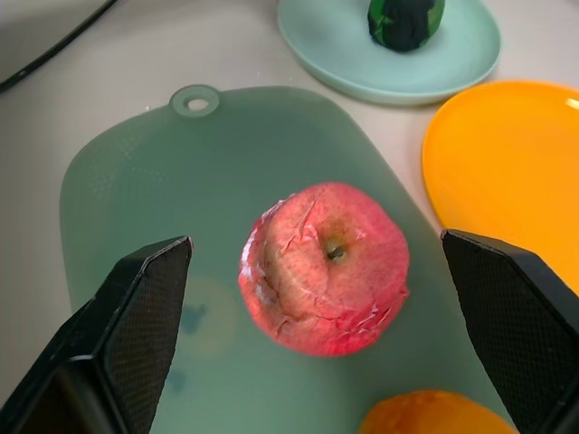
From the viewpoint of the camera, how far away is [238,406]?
6.79 inches

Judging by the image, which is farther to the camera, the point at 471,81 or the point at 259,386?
the point at 471,81

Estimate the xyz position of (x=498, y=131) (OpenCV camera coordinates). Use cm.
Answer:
(16.9, -6.7, 27.9)

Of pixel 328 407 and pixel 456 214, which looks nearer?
pixel 328 407

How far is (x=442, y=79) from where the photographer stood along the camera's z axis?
29.8cm

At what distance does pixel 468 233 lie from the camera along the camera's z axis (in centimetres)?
9.4

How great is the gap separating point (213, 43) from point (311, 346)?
0.883 ft

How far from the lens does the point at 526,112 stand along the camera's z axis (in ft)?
0.950

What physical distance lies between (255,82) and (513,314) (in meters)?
0.263

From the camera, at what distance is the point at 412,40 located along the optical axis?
307 millimetres

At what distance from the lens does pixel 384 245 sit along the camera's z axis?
0.516 ft

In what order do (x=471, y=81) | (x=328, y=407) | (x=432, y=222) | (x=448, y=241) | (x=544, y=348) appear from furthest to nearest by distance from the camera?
(x=471, y=81), (x=432, y=222), (x=328, y=407), (x=448, y=241), (x=544, y=348)

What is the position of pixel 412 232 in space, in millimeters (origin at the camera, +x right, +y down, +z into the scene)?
(81, 10, 228)

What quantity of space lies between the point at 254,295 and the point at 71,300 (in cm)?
11.0

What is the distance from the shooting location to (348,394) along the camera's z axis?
0.176 meters

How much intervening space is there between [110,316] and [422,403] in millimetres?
133

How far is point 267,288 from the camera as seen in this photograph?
0.155 meters

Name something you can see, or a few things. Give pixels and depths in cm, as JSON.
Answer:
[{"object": "apple", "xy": [325, 267], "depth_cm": 14.9}, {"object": "dark green-and-black ball", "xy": [404, 19], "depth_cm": 29.6}]
